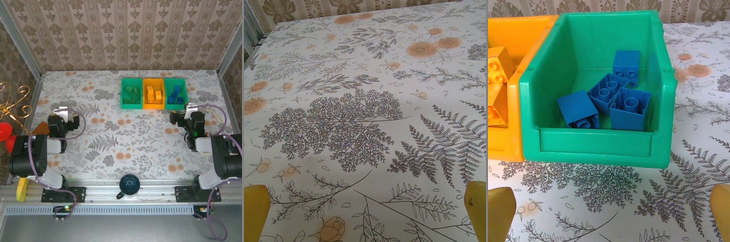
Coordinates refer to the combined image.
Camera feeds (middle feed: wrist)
Between the patterned tablecloth located at (x=351, y=126) and the surface at (x=483, y=38), the one more in the foreground is the patterned tablecloth located at (x=351, y=126).
Measured from the camera, the surface at (x=426, y=85) sits behind the surface at (x=377, y=151) by 0.05 metres.
The straight-line distance between the surface at (x=440, y=101) and the patterned tablecloth located at (x=351, y=126) is 0.10 metres.
